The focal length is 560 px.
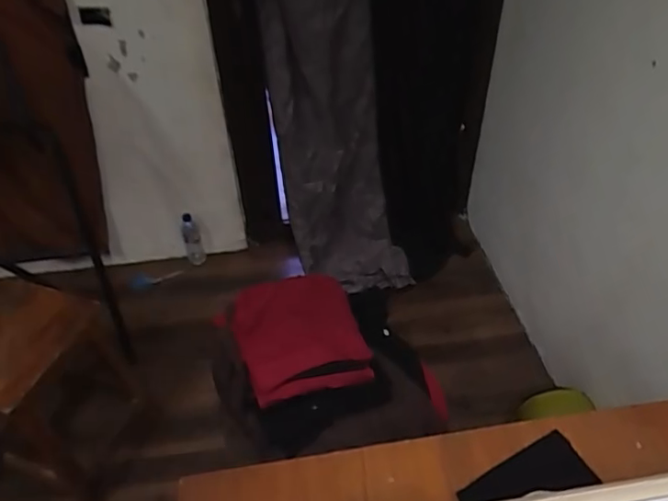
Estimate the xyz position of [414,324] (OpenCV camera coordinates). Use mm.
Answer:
(281, 258, 1925)

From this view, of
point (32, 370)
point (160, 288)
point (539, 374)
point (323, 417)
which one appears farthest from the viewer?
point (160, 288)

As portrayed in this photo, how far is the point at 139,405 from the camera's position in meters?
1.642

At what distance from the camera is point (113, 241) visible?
2157 mm

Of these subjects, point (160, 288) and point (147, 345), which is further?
point (160, 288)

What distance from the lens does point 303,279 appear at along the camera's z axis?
3.864 ft

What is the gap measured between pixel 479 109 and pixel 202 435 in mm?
1668

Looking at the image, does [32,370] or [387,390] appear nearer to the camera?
[387,390]

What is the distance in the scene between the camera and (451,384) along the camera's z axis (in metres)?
1.781

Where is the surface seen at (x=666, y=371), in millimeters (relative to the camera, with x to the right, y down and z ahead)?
(924, 337, 1534)

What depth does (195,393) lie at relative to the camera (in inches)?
65.25

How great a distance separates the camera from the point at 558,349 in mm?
1804

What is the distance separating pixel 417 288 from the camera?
2.067 metres

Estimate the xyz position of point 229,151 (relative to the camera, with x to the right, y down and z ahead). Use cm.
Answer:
(-37.9, -35.9, 202.5)

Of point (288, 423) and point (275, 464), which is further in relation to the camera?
point (288, 423)

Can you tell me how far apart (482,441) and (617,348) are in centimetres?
110.5

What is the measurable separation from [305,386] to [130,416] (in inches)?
33.22

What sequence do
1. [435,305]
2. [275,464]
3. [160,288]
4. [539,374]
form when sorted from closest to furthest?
[275,464] → [539,374] → [435,305] → [160,288]

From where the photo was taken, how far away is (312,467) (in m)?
0.745

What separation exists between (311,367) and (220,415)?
2.414 feet

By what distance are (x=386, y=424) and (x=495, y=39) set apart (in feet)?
5.146

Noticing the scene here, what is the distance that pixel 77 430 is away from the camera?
159.5 cm

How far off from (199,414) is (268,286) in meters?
0.675
